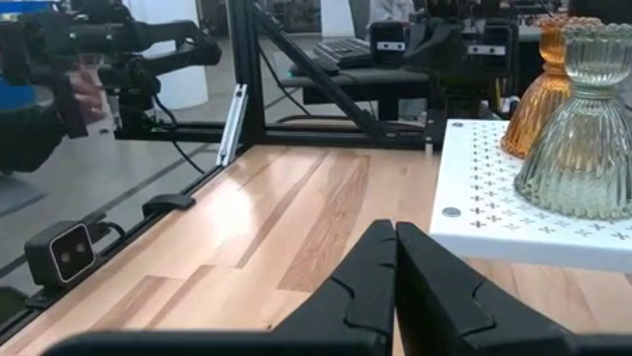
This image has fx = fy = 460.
Q1. Guess how far the spot at pixel (600, 229) is from the lens. (Unit: inches) Round it. Return JSON.
A1. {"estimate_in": 8}

Q2. Which object lies further away from the lens, the spot at pixel (259, 56) or the spot at pixel (72, 244)? Return JSON.
A2. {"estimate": "spot at pixel (259, 56)"}

Q3. What's the camera's distance to the spot at pixel (479, 136) (inches)? Round it. Return JSON.
A3. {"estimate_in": 14}

Q4. The spot at pixel (257, 66) — depth (inches)? Round it. Return JSON.
A4. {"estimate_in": 31}

Q5. Given the spot at pixel (622, 166) and the spot at pixel (386, 167), return the one farther from the camera. Return JSON.
A5. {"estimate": "spot at pixel (386, 167)"}

Q6. Now find how far the spot at pixel (479, 136) is from the spot at pixel (622, 166). (Unit: inches) Round it. Return JSON.
A6. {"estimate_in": 6}

